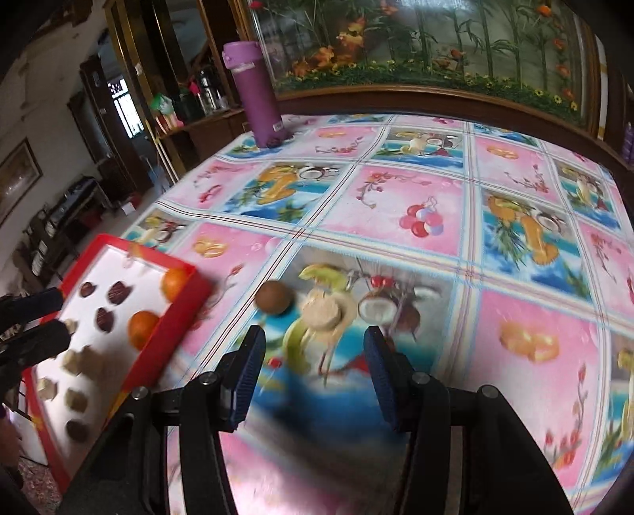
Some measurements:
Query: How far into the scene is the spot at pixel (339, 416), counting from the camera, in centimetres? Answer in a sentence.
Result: The z-distance from the camera to the spot at pixel (339, 416) is 11.0 centimetres.
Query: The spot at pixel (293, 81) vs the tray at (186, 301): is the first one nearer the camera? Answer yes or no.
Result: No
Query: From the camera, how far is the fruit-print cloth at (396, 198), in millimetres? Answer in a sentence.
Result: From where the picture was taken, the fruit-print cloth at (396, 198) is about 220 millimetres away.
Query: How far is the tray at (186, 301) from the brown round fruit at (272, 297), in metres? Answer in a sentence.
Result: The tray at (186, 301) and the brown round fruit at (272, 297) sit about 0.070 metres from each other.
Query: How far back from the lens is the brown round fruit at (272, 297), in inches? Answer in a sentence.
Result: The camera is separated from the brown round fruit at (272, 297) by 5.9 inches.
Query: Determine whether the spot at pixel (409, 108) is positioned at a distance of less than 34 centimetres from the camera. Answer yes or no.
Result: No
